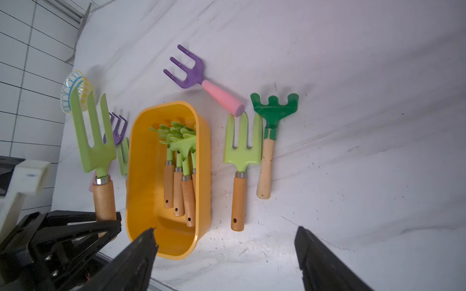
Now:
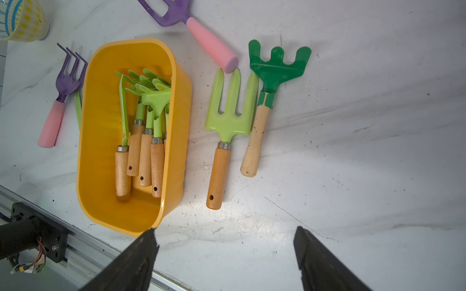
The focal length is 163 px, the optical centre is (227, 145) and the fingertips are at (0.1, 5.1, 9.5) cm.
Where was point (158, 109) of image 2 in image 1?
[185, 152]
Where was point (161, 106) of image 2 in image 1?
[186, 150]
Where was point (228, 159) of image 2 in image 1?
[245, 186]
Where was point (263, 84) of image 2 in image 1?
[266, 122]
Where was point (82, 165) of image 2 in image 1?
[129, 203]
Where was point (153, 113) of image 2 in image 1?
[181, 155]
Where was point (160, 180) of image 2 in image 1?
[193, 211]
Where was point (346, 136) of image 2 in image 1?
[342, 155]
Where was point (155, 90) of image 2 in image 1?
[181, 138]
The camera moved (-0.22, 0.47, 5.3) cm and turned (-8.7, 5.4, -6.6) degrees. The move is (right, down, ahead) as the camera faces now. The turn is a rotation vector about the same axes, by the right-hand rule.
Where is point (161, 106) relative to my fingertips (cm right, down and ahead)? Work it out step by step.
Match in image 1: (186, 150)
Lens distortion: small, but non-square pixels can throw off triangulation
Depth ≈ 25.5 cm
Right of the camera ≈ -10.4 cm
Down from the camera ≈ -5.7 cm
Offset = (right, down, depth) - fingertips = (-10.4, -5.7, 25.5) - (0.1, 5.1, 9.5) = (-10.5, -10.8, 16.0) cm
If I closed now, would that point be between the fingertips? no
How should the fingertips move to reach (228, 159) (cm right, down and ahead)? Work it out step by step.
Match in image 1: (245, 186)
Lens distortion: small
Corrected for the turn = (245, 186) rotated by (8.7, -5.4, 6.6) degrees = (226, 161)
Disparity in x = 226 - 228 = -2 px, too small to triangulate
Depth ≈ 22.9 cm
Right of the camera ≈ 0.0 cm
Down from the camera ≈ 1.8 cm
Offset = (right, down, depth) - fingertips = (0.0, 1.8, 22.9) - (0.1, 5.1, 9.5) = (-0.1, -3.3, 13.4) cm
If I closed now, would that point be between the fingertips? no
